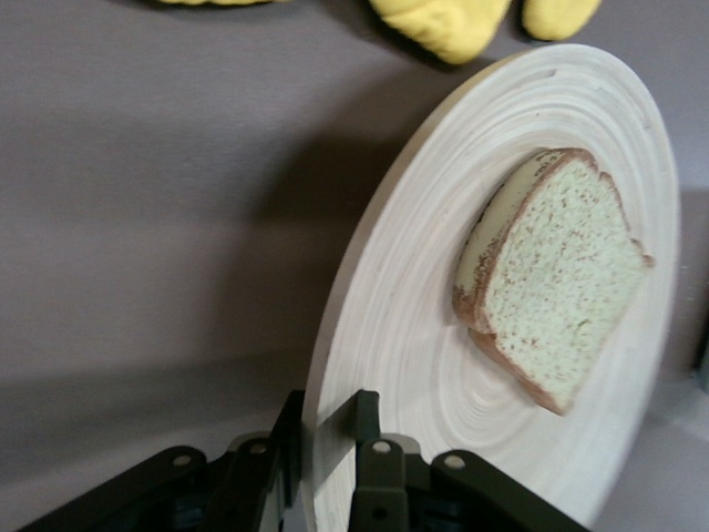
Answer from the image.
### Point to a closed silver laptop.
I can't spot any closed silver laptop.

### At which pixel can you see any toast, and how far away, in centimeters?
column 559, row 278, 20.9 centimeters

### Can you see a plate? Answer yes or no.
yes

